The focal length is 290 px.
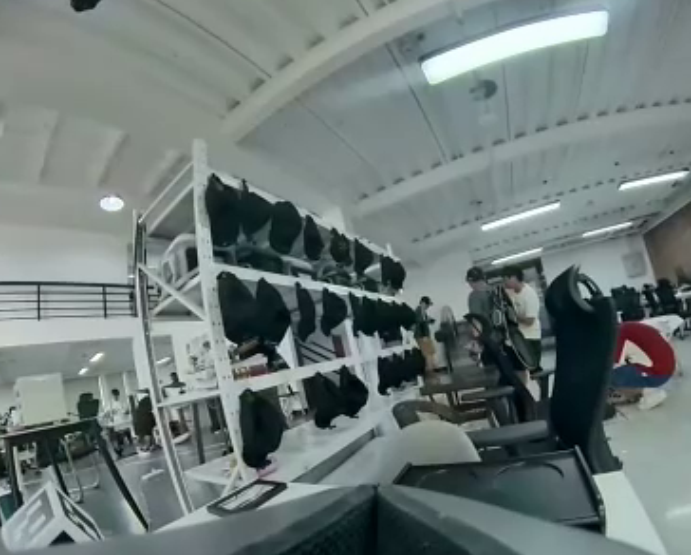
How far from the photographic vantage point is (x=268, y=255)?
146.7 centimetres

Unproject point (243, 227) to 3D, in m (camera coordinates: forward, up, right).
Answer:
(1.149, 0.207, -0.402)

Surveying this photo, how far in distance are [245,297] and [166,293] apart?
0.460 meters

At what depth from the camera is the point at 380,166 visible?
2.965 meters

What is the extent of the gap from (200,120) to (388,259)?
1.695 meters

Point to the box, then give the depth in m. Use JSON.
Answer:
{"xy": [502, 485], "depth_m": 0.237}

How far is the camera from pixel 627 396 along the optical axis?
1.762 meters

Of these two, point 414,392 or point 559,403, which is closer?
point 559,403

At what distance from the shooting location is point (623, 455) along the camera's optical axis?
1.085 meters

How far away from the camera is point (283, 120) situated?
2.158 m

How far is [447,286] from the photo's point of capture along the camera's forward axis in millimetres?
4676

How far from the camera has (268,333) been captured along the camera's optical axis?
3.391ft

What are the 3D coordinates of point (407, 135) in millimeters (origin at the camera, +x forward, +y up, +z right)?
(2567, 1313, 533)

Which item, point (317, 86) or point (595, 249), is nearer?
point (317, 86)

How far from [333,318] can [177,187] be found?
0.921 m

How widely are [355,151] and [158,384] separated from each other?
7.956 feet

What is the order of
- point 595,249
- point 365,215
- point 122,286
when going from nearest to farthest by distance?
point 365,215 → point 595,249 → point 122,286

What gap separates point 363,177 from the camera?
3106mm
